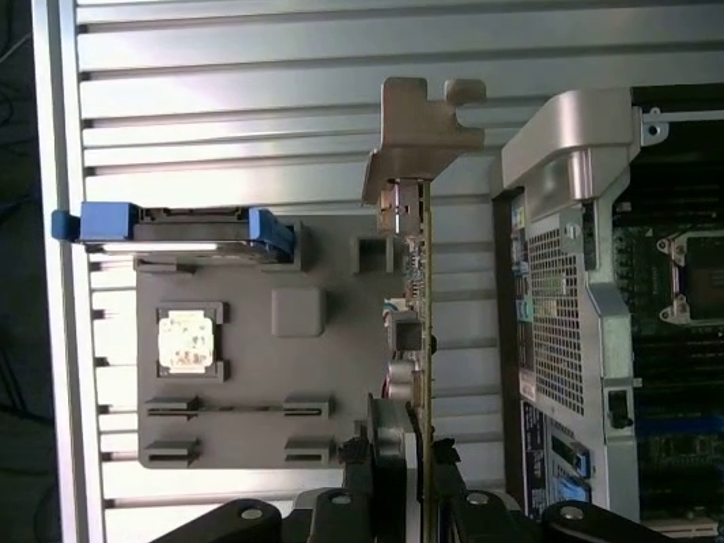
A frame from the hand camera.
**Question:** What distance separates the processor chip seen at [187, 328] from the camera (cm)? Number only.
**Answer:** 42.5

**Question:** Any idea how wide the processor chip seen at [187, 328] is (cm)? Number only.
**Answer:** 4.5

